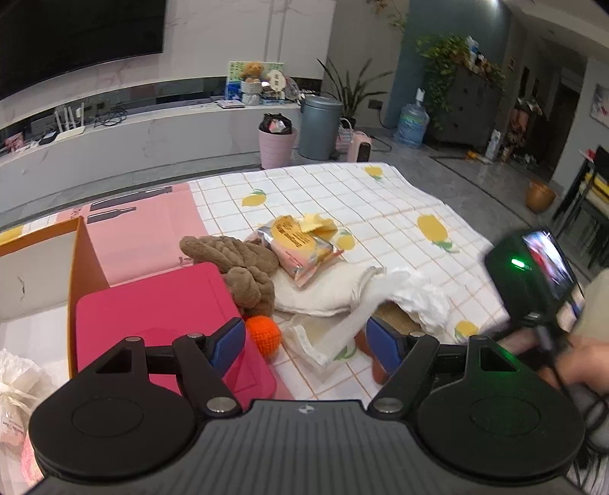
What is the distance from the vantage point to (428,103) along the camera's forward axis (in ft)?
7.72

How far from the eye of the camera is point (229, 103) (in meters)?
1.56

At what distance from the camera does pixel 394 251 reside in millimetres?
449

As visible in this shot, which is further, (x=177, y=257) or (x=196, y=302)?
(x=177, y=257)

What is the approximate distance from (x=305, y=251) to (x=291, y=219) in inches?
2.30

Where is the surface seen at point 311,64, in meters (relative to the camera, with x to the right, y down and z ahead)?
(0.039, -1.381, 1.745)

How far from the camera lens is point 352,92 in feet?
6.38

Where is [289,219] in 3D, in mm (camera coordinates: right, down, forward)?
(-23, -48, 397)

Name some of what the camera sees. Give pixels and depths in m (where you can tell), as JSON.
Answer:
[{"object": "tabletop", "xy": [381, 206], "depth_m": 0.554}, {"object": "white pouch", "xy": [17, 385]}, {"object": "brown knotted plush", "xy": [244, 272], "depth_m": 0.284}, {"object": "orange box", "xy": [74, 267], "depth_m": 0.182}]

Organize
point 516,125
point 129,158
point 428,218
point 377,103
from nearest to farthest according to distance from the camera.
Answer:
point 428,218 → point 129,158 → point 377,103 → point 516,125

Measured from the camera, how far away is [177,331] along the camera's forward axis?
0.16 m

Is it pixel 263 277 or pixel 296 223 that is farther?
pixel 296 223

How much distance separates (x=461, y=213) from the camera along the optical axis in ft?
4.97

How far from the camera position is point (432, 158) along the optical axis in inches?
89.57

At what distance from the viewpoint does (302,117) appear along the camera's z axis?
166.2cm

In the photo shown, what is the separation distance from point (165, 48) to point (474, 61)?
290.2 cm

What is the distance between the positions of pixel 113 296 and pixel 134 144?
5.036 ft

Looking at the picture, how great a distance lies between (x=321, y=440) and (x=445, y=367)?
5.7 cm
